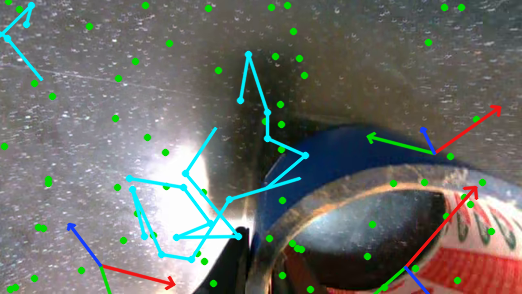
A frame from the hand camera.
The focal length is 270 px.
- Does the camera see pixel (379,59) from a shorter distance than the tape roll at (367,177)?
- Nope.
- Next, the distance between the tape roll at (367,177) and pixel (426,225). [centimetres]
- 7.7 cm.
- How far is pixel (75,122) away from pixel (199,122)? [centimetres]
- 5.6 cm.
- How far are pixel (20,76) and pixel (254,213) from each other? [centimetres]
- 12.0 cm.
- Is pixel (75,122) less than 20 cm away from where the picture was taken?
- Yep.
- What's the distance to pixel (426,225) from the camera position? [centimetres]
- 12.0 cm.
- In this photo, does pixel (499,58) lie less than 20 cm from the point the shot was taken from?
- Yep.
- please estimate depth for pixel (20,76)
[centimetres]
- 11.5 cm.
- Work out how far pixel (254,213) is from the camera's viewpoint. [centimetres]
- 12.6 cm.
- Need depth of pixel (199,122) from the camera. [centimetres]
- 11.8 cm.
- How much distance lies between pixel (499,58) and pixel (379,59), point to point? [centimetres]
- 4.8 cm.
